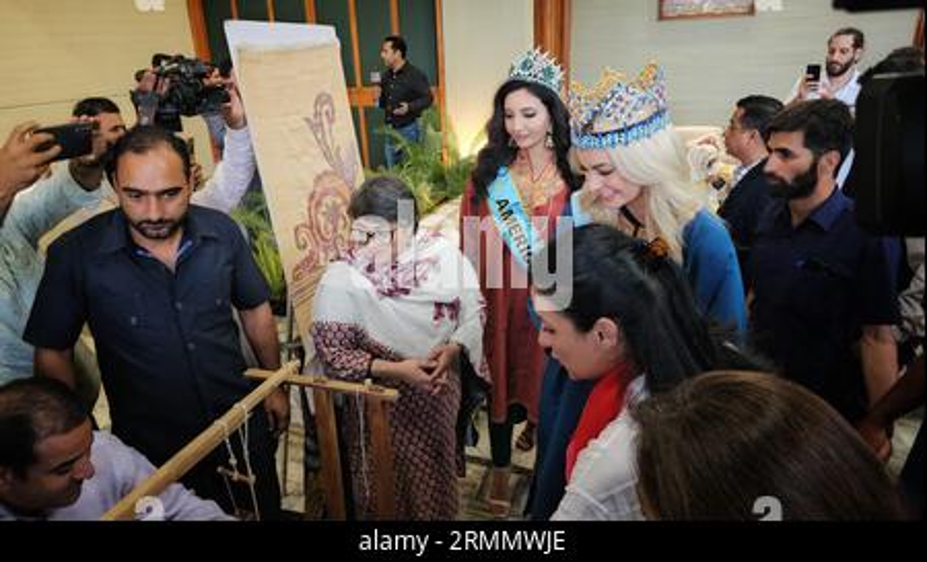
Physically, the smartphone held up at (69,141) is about fourteen centimetres in length.
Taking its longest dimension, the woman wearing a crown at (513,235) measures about one hundred sixty-two centimetres.
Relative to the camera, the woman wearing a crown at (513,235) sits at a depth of two hundred fifty-seven centimetres.
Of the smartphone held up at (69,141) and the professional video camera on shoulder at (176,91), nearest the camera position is the smartphone held up.
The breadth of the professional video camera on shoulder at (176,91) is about twenty-three centimetres.
